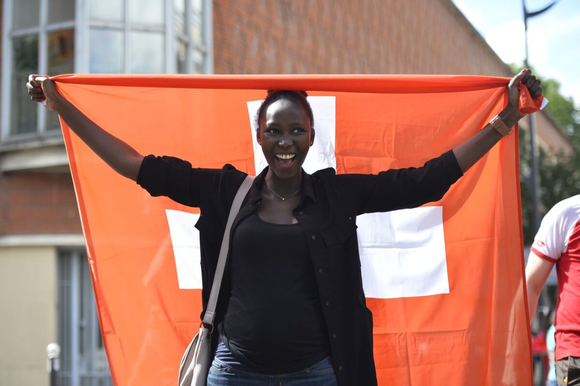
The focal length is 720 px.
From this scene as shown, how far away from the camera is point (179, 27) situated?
11.0 m

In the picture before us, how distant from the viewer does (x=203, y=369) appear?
284 cm

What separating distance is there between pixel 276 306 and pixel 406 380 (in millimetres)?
1289

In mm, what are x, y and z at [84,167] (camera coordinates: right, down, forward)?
(-1052, -130, 3682)

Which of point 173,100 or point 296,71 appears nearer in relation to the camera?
point 173,100

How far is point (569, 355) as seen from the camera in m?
3.33

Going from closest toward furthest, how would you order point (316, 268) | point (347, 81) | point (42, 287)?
1. point (316, 268)
2. point (347, 81)
3. point (42, 287)

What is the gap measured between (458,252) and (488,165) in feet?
1.52

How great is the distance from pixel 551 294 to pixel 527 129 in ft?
22.4

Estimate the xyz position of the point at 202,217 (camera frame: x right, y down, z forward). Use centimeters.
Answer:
(-35, 10, 290)

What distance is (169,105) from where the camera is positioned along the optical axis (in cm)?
379

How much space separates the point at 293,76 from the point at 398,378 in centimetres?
160

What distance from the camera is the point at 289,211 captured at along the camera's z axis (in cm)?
285

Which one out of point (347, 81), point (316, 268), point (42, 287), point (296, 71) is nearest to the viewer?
point (316, 268)

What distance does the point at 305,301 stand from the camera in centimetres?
268

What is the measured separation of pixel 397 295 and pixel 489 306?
0.47m

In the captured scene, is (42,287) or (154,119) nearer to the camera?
(154,119)

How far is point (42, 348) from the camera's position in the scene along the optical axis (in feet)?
32.7

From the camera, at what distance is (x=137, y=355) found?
11.8 feet

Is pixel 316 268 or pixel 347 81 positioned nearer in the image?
pixel 316 268

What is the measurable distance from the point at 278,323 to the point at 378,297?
1239 millimetres

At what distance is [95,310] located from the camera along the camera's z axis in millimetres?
10391

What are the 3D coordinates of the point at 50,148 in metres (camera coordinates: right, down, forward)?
(-3.32, -0.61, 9.96)
